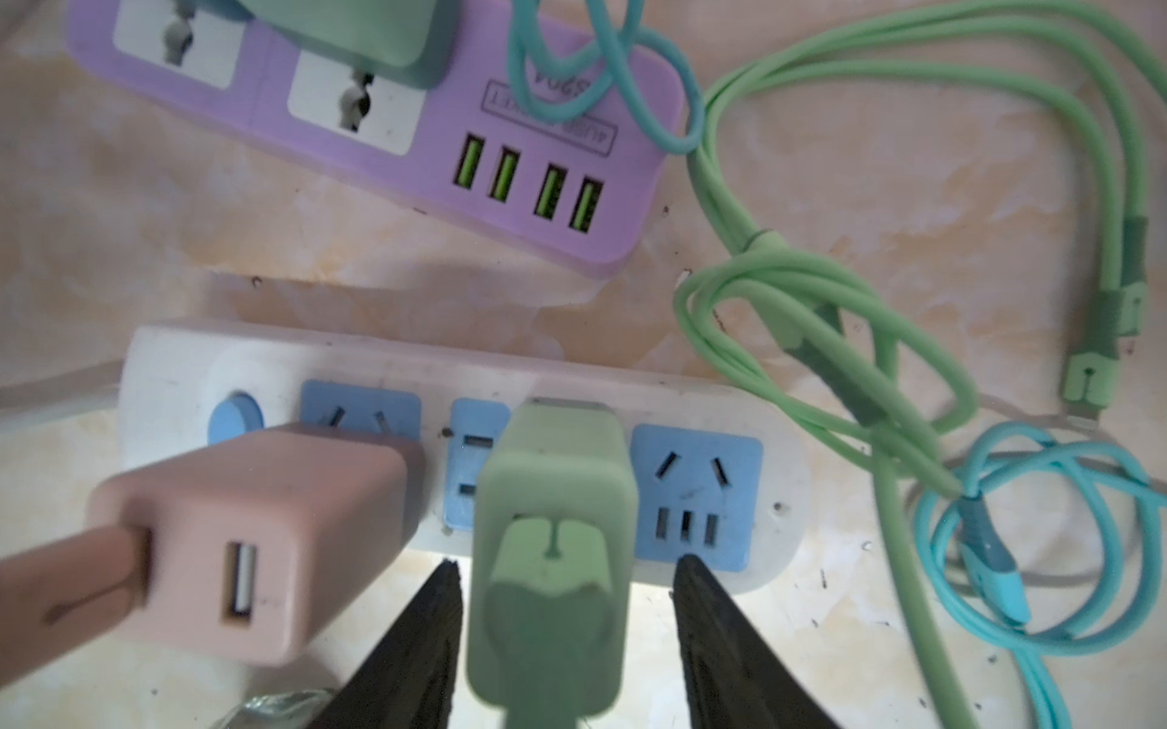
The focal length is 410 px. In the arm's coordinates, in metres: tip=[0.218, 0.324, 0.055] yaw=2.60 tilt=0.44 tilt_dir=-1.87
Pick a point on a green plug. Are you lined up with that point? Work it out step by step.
Green plug: at (548, 505)
Where the gripper would land: (562, 579)
Error right in the image ≈ 0.000 m
Error up in the image ≈ 0.026 m
Image right, in the arm's axes = (cos(yaw), sin(yaw)) = (cos(2.60), sin(2.60)) = (-0.857, 0.516)
Image up, in the arm's axes = (-sin(yaw), cos(yaw)) = (-0.516, -0.857)
Move = error right × image right + error up × image up = 0.000 × (-0.857, 0.516) + 0.026 × (-0.516, -0.857) = (-0.013, -0.022) m
Target = tip + move = (0.218, 0.324) + (-0.013, -0.022) = (0.205, 0.302) m
Distance to move = √((-0.013)² + (-0.022)²) = 0.026 m
Lined up (within 0.02 m)? 0.026 ≥ 0.02, so no
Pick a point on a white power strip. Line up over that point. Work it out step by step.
White power strip: at (189, 359)
Where the gripper would land: (562, 579)
Error right in the image ≈ -0.104 m
Error up in the image ≈ 0.046 m
Image right, in the arm's axes = (cos(yaw), sin(yaw)) = (cos(2.60), sin(2.60)) = (-0.857, 0.516)
Image up, in the arm's axes = (-sin(yaw), cos(yaw)) = (-0.516, -0.857)
Move = error right × image right + error up × image up = -0.104 × (-0.857, 0.516) + 0.046 × (-0.516, -0.857) = (0.065, -0.093) m
Target = tip + move = (0.218, 0.324) + (0.065, -0.093) = (0.283, 0.231) m
Distance to move = √(0.065² + (-0.093)²) = 0.113 m
Lined up to begin with (within 0.02 m)? 0.113 ≥ 0.02, so no
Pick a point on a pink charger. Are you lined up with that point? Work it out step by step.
Pink charger: at (265, 523)
Where the gripper would land: (562, 579)
Error right in the image ≈ -0.044 m
Error up in the image ≈ 0.025 m
Image right, in the arm's axes = (cos(yaw), sin(yaw)) = (cos(2.60), sin(2.60)) = (-0.857, 0.516)
Image up, in the arm's axes = (-sin(yaw), cos(yaw)) = (-0.516, -0.857)
Move = error right × image right + error up × image up = -0.044 × (-0.857, 0.516) + 0.025 × (-0.516, -0.857) = (0.025, -0.044) m
Target = tip + move = (0.218, 0.324) + (0.025, -0.044) = (0.243, 0.280) m
Distance to move = √(0.025² + (-0.044)²) = 0.051 m
Lined up (within 0.02 m)? 0.051 ≥ 0.02, so no
